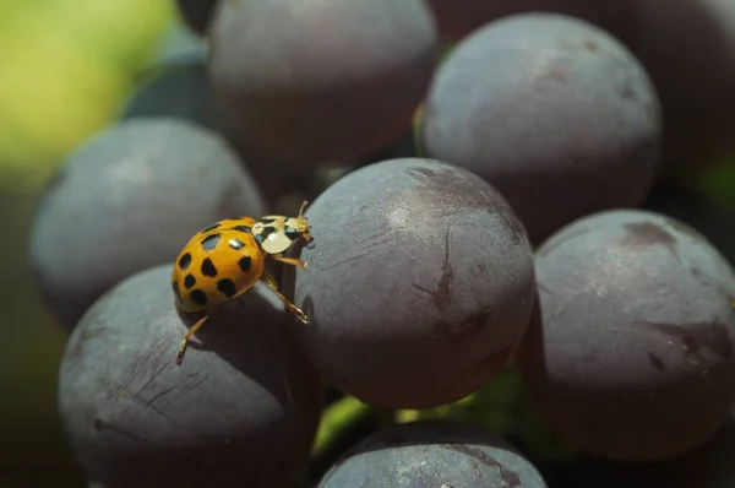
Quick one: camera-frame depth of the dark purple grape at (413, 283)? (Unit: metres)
0.056 metres
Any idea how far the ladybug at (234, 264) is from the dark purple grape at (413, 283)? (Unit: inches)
0.4 inches
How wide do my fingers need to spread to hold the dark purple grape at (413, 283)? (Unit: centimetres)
1.2 centimetres
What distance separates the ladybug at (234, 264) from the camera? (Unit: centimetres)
6.0 centimetres
